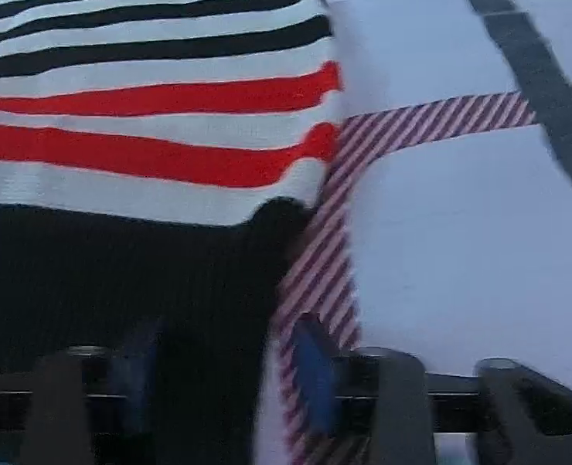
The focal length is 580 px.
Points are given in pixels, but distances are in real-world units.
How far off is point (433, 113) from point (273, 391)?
0.128 m

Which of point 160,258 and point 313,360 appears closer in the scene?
point 313,360

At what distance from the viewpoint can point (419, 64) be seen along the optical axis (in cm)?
23.4

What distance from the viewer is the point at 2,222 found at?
0.179m

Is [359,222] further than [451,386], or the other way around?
[359,222]

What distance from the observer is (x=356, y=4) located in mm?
265

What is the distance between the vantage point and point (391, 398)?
0.084 m

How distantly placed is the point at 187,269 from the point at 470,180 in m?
0.103

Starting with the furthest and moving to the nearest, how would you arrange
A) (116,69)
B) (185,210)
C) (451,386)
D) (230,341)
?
(116,69) > (185,210) > (230,341) > (451,386)

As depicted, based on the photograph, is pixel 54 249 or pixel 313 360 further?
pixel 54 249

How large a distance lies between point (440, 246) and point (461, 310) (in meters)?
0.024

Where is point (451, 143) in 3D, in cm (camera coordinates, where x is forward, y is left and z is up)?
(20.8, -6.2, 3.2)

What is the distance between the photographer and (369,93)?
225 mm

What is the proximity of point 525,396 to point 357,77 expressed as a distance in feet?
0.566

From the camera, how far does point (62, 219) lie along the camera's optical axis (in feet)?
0.595

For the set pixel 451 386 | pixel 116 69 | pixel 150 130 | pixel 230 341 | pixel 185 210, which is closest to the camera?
pixel 451 386

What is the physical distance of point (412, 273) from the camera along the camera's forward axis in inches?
6.89

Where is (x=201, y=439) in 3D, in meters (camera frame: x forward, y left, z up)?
(0.138, 0.020, -0.052)

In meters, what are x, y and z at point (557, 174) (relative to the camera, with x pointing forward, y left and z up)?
(0.197, -0.101, 0.020)

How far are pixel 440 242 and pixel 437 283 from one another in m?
0.015

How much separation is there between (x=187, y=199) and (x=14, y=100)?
0.108m

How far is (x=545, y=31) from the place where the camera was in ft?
0.821

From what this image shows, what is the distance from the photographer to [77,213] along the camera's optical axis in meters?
0.183
